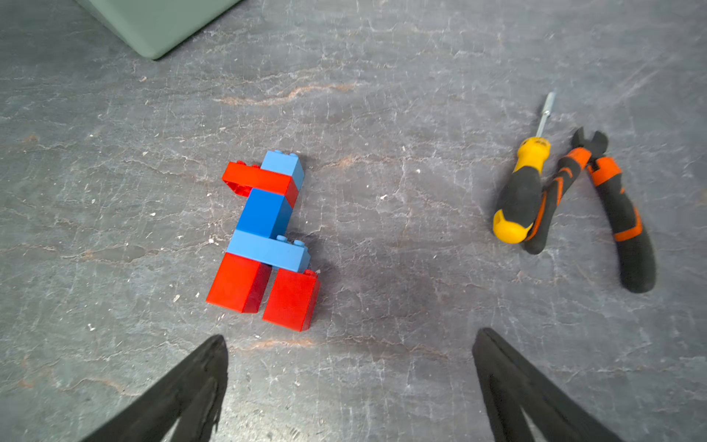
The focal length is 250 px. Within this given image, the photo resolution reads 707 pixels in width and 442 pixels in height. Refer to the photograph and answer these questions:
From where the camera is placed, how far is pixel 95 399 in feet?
0.66

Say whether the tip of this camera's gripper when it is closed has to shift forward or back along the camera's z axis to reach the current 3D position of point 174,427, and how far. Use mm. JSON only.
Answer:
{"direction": "back", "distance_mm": 18}

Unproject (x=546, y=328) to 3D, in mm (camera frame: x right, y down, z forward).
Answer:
(170, 91, 212)

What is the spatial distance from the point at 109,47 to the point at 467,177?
0.51 metres

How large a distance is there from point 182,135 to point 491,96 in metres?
0.37

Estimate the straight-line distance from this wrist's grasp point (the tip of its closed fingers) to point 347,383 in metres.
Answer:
0.13

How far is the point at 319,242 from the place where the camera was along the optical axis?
244 mm

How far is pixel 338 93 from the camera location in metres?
0.31

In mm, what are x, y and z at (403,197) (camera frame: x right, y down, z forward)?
(58, -17, 258)

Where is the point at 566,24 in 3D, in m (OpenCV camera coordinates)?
(0.301, -0.243, 0.339)

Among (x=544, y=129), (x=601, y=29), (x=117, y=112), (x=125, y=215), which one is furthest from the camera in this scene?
(x=601, y=29)

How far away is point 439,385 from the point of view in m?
0.20

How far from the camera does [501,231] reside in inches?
8.70

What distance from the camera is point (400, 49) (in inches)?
13.03

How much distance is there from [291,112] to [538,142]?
268 mm

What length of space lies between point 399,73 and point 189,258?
313mm

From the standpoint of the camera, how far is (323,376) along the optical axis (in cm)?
20.4

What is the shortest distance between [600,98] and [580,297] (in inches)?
9.13

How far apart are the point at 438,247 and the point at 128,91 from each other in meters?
0.42

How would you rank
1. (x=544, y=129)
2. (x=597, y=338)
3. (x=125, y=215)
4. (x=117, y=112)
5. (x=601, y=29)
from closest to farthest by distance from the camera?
(x=597, y=338) < (x=125, y=215) < (x=544, y=129) < (x=117, y=112) < (x=601, y=29)

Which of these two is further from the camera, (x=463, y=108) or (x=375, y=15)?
(x=375, y=15)

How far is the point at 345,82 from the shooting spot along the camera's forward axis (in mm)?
314

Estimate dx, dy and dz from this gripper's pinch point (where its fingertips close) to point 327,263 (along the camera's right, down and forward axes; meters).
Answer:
(-0.020, -0.007, 0.141)

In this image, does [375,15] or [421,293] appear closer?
[421,293]

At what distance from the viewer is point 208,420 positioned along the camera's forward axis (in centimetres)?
8.5

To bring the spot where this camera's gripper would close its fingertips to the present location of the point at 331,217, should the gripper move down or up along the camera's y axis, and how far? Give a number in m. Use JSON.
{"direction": "up", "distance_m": 0.048}
